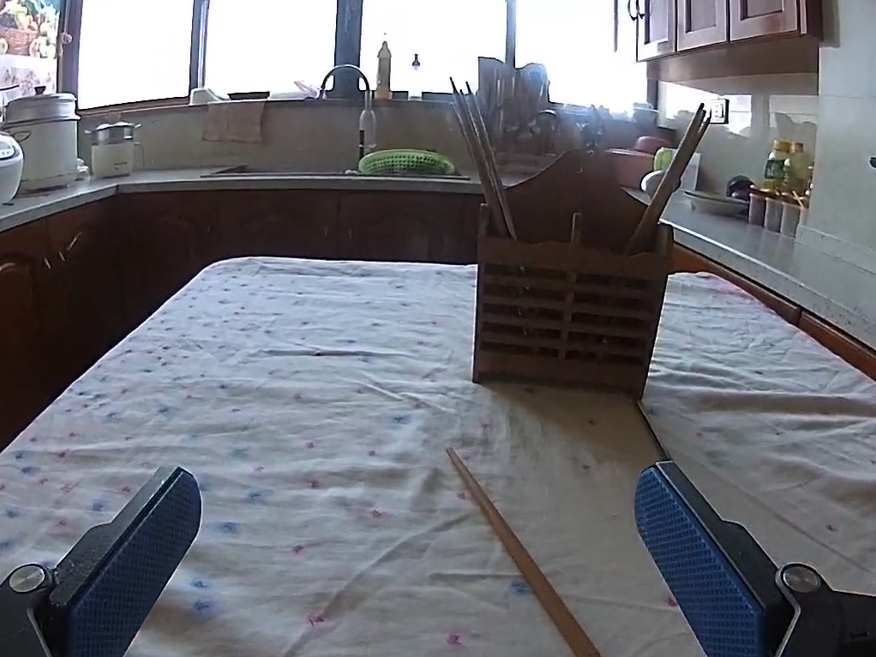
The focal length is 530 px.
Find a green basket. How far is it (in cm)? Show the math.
Location: (402, 160)
Edge pixels: (359, 162), (452, 162)
Size in the image = 452 - 359 = 93 px
True size: about 28.3 cm
Depth = focal length * true size / size in the image = 530 * 28.3 / 93 = 161.3 cm
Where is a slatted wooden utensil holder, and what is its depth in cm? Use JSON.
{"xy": [568, 315], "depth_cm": 38.4}
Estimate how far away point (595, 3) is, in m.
1.886
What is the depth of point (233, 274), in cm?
67.0
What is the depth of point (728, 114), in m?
1.489
